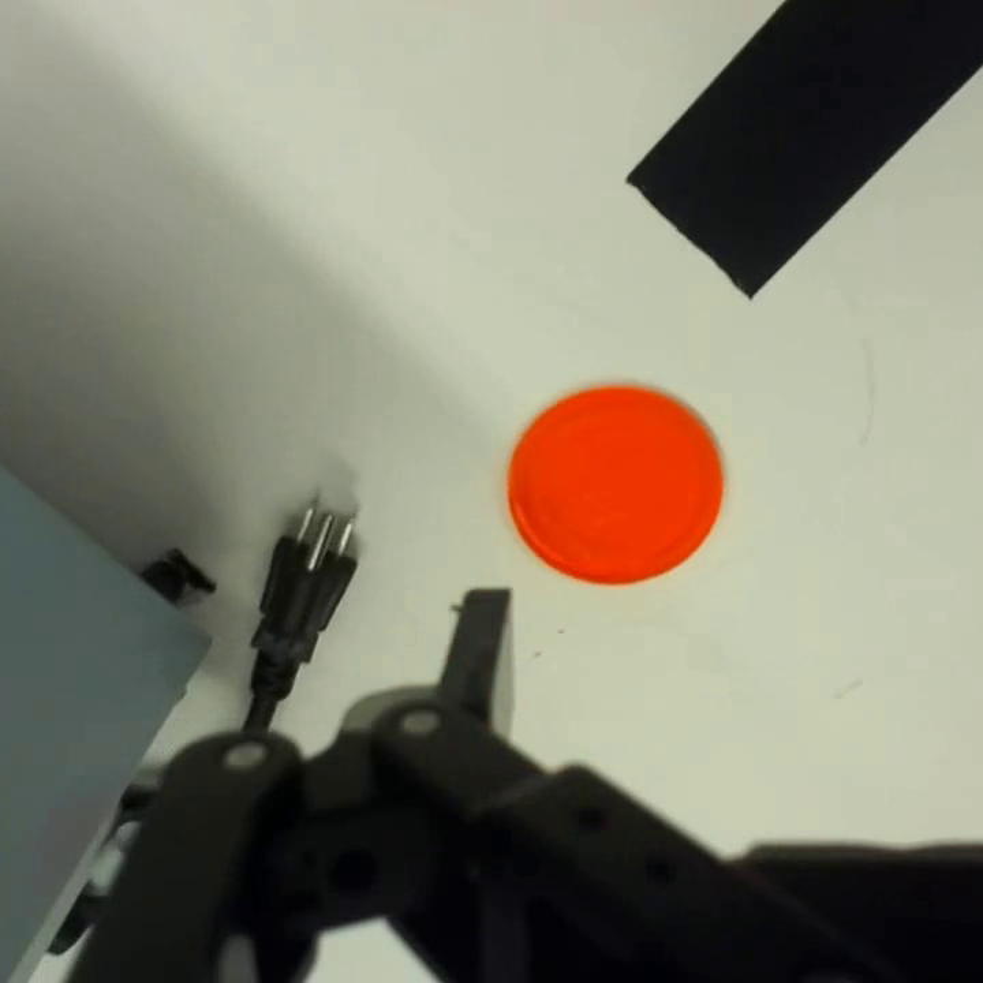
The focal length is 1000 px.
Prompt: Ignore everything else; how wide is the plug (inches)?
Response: 0.8 inches.

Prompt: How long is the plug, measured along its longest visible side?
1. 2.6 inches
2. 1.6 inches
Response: 1

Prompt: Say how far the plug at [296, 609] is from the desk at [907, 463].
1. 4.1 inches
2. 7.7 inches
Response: 2

